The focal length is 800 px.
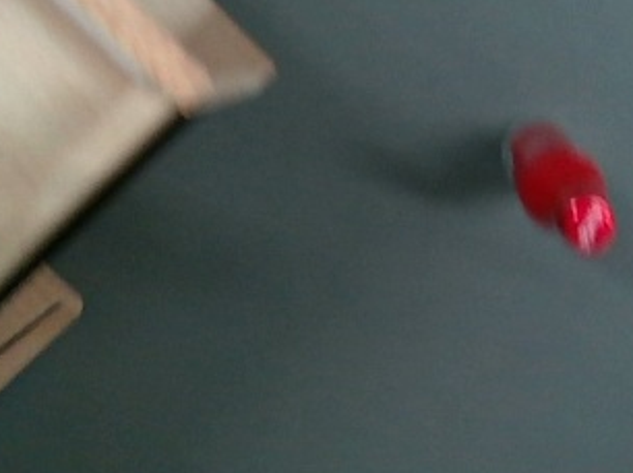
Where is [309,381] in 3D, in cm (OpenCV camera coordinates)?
(-0.4, 11.5, 64.6)

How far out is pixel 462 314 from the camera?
0.616 metres

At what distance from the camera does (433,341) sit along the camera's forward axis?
0.625m

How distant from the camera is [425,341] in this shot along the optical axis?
2.053 ft

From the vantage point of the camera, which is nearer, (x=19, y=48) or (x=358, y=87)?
(x=19, y=48)

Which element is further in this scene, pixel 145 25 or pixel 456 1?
pixel 456 1

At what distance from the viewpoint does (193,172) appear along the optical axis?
0.607 m

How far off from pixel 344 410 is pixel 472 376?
4.21 inches

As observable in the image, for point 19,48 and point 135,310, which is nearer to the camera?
point 19,48

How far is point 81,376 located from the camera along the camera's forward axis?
66.5 centimetres

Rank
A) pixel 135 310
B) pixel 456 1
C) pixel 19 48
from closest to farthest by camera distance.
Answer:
pixel 19 48 < pixel 456 1 < pixel 135 310

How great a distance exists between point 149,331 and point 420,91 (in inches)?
11.05

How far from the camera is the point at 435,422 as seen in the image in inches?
25.40

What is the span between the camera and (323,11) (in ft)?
1.842

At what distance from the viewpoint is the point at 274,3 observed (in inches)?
22.19

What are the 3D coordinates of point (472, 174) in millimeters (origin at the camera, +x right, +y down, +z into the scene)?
(116, -46, 583)

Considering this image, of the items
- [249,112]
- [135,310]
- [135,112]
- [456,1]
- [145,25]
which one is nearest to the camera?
[145,25]

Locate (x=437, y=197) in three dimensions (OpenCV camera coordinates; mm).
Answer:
(91, -29, 591)

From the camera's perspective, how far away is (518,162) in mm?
489

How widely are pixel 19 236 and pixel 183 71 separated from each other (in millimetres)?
95

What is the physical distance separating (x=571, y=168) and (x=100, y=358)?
40.4 cm

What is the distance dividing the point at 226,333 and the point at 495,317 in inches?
8.28

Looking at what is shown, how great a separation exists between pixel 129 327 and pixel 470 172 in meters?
0.290
